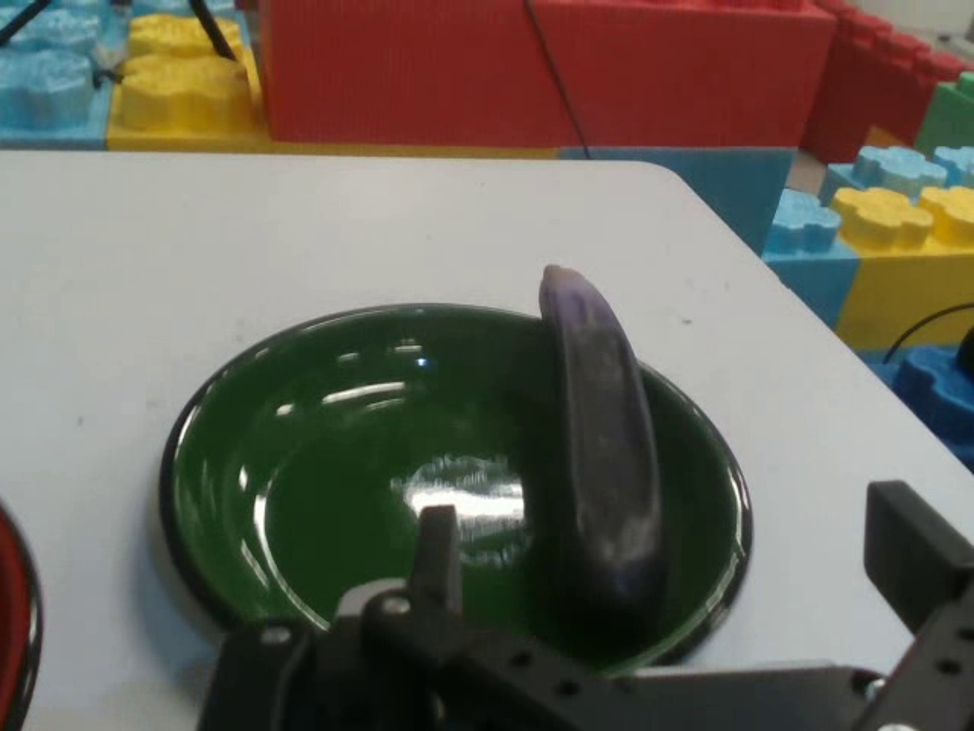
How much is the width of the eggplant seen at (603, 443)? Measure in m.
0.04 m
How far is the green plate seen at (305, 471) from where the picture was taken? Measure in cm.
38 cm
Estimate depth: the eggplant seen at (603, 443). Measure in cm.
35 cm
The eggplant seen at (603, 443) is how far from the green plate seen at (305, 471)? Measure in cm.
12 cm
